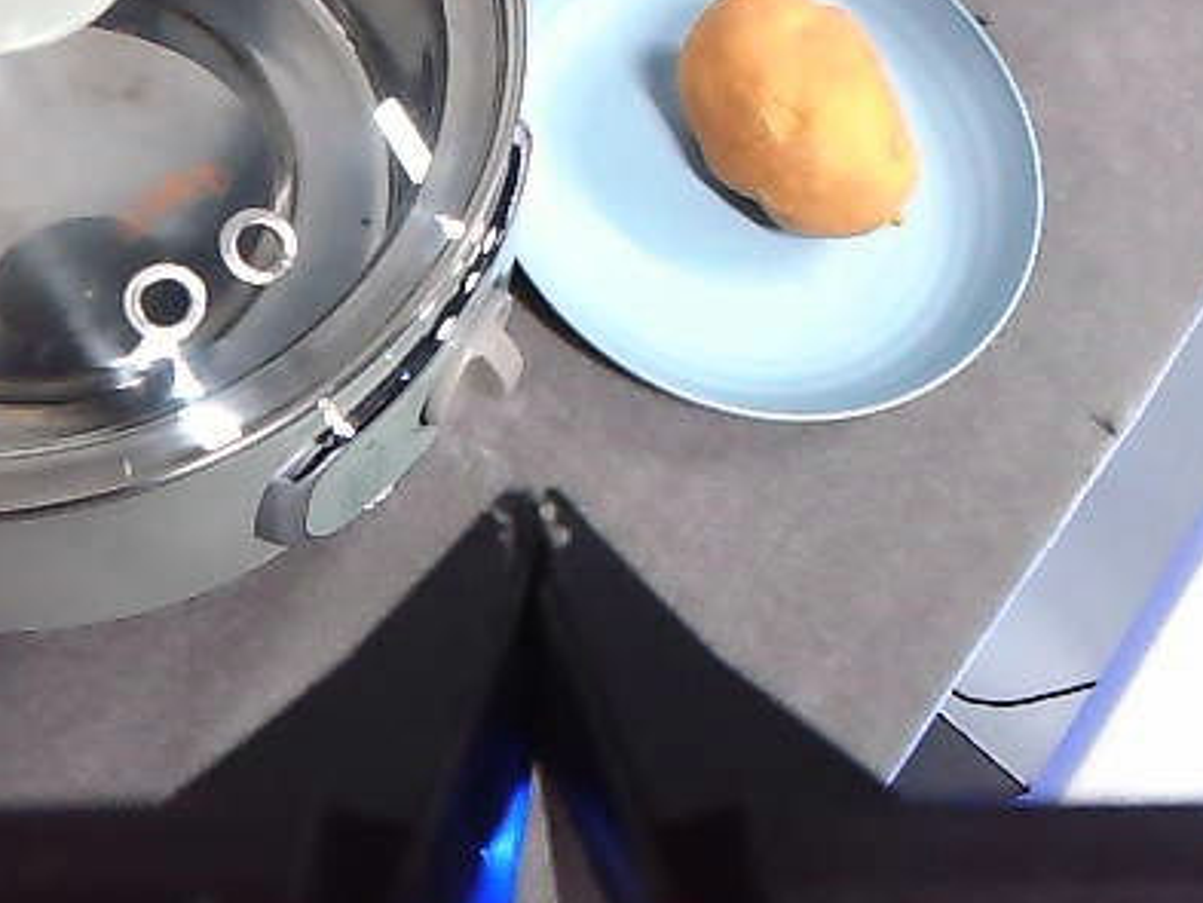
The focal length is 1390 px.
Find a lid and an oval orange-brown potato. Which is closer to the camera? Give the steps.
Lid: at (29, 10), depth ≈ 28.5 cm
Oval orange-brown potato: at (785, 84), depth ≈ 44.5 cm
Depths: 28.5 < 44.5
Closer: lid
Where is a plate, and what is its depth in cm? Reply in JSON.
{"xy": [742, 316], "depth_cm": 46.6}
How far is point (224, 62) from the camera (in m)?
0.42
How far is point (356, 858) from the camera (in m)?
0.06
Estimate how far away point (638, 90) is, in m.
0.49
